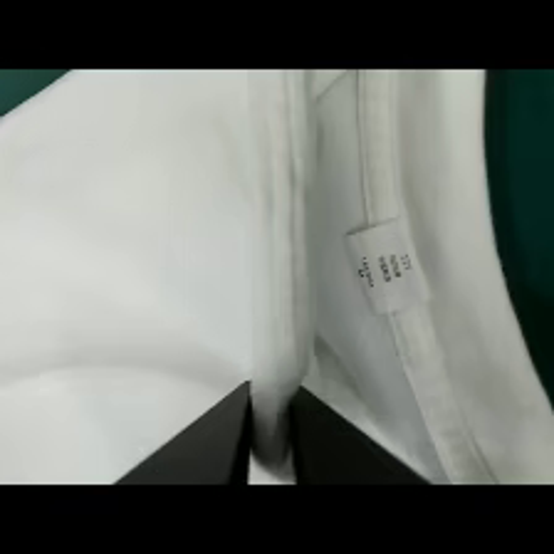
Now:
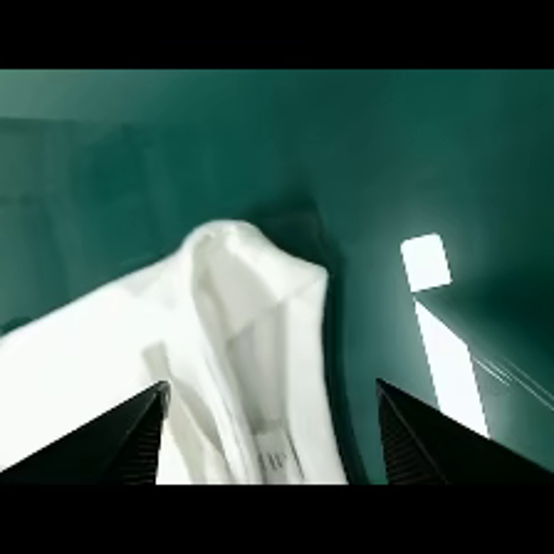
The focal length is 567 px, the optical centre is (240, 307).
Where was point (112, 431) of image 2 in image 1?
on the gripper
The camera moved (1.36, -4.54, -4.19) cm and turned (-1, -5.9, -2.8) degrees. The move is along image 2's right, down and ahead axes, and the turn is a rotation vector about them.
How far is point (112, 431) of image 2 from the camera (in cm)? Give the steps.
Match in image 1: it moves with the camera, so can't triangulate
Depth by eye ≈ 13.0 cm
